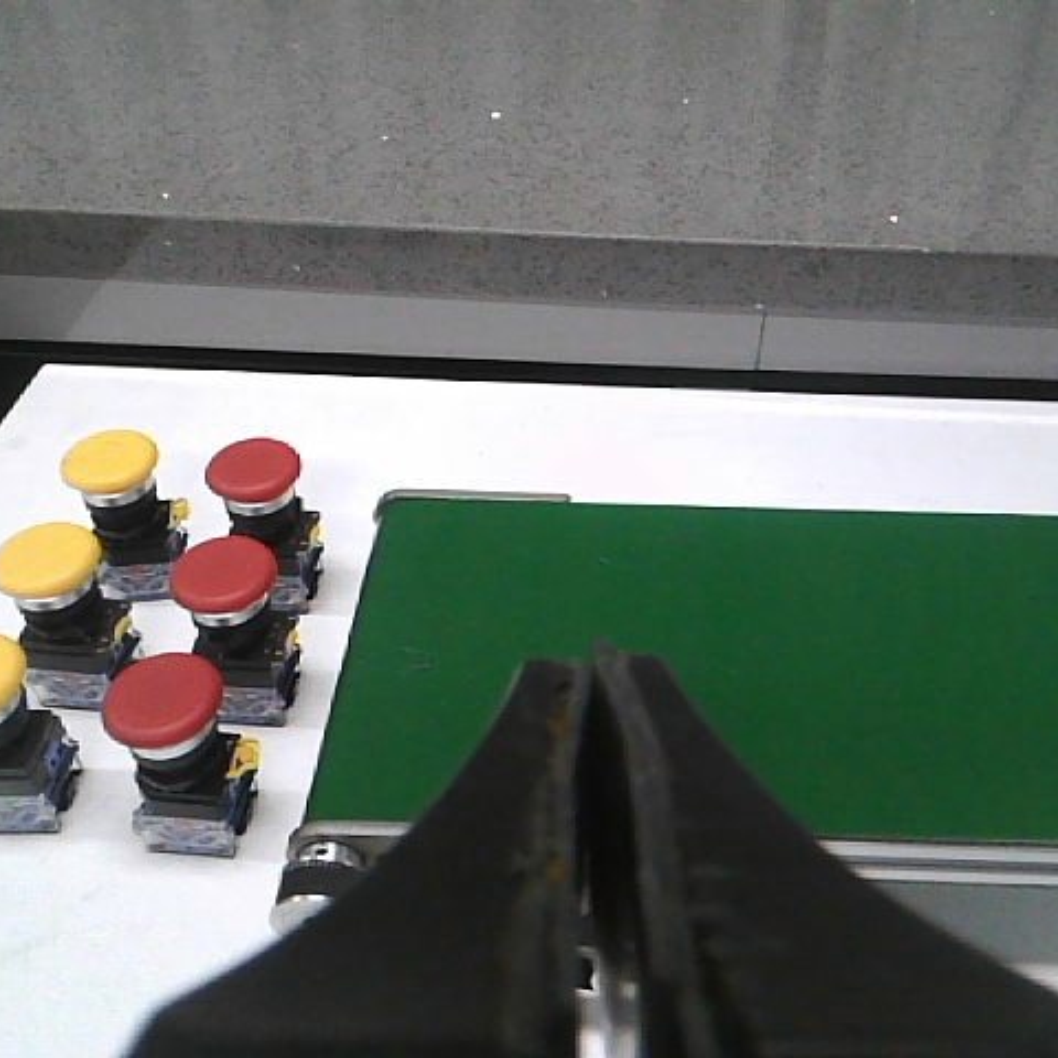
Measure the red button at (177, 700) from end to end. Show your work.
Actual size: about 3.7 cm
Edge pixels: (104, 700), (219, 700)
Size in the image = 219 - 104 = 115 px
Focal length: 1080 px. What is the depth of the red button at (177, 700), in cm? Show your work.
Distance from the camera = focal length * actual size / size in the image = 1080 * 3.7 / 115 = 34.7 cm
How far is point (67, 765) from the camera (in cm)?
40.7
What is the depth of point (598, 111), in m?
0.688
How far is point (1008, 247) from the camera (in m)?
0.558
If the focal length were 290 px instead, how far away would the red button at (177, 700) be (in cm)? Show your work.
Distance from the camera = focal length * actual size / size in the image = 290 * 3.7 / 115 = 9.3 cm
